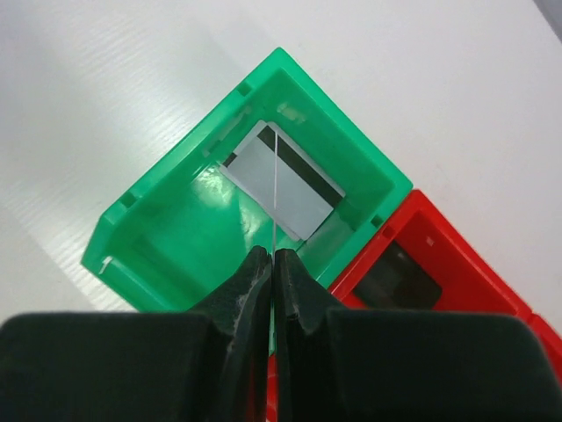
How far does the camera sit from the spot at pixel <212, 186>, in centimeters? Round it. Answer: approx. 26 centimeters
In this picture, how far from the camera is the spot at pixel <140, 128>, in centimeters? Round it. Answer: approx. 26 centimeters
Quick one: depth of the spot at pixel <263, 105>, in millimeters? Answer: approx. 238 millimeters
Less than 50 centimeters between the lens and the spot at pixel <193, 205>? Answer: yes
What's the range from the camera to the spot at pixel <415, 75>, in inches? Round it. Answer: approx. 12 inches
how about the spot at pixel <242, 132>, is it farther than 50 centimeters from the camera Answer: no
